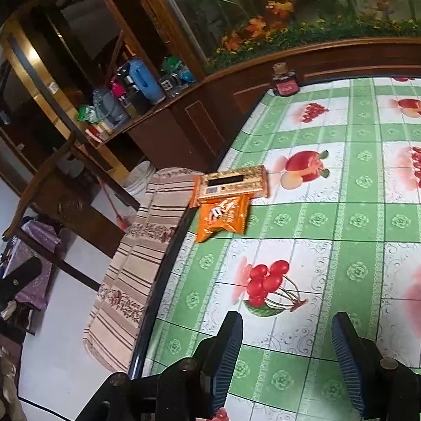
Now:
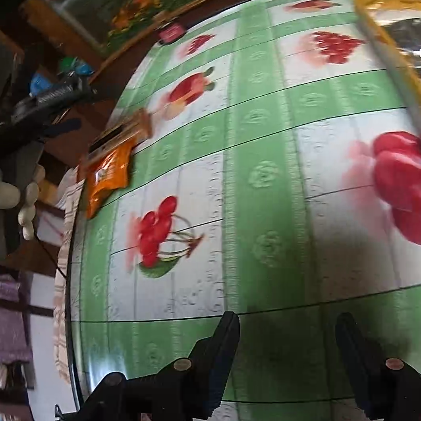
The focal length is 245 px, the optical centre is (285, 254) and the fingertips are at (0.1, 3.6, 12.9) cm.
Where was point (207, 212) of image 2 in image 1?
[312, 285]
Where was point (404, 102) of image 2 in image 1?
out of view
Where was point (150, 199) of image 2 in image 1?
[263, 254]
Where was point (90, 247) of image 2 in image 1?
[192, 266]
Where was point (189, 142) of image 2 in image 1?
[304, 221]
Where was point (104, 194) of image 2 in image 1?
[218, 230]
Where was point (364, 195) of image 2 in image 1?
[416, 306]
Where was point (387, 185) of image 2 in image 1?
out of view
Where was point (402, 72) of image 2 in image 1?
out of view
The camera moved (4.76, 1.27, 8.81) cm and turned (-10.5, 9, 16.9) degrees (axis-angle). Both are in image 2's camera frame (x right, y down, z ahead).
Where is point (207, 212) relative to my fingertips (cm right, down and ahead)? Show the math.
In image 1: (312, 285)
Lens distortion: small
With the camera's turn undone = (312, 285) rotated by (10.5, -9, -16.9) degrees = (275, 237)
Disparity in x = 275 − 207 = 68 px
Pixels from centre = 275 − 285 = -10 px
Depth = (focal length × move right − pixels from centre × move ahead) ÷ disparity = (245 × 4.76 − (-10) × 8.81) ÷ 68 = (1166.2 − (-88.1)) ÷ 68 = 1254.3 ÷ 68 = 18.4 cm
Right of the camera ≈ -6.1 cm
Down from the camera ≈ -3.3 cm
From the fingertips = (right, down, depth) − fingertips = (-6.1, -3.3, 18.4) − (0.1, 3.6, 12.9) = (-6.2, -6.9, 5.5) cm
Between the fingers? no
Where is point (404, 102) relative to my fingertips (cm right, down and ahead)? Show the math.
In image 1: out of view, so can't triangulate
Depth ≈ 15.3 cm
Right of the camera ≈ 9.7 cm
Down from the camera ≈ -12.4 cm
From the fingertips = (right, down, depth) − fingertips = (9.7, -12.4, 15.3) − (0.1, 3.6, 12.9) = (9.6, -16.0, 2.4) cm
Between the fingers? no
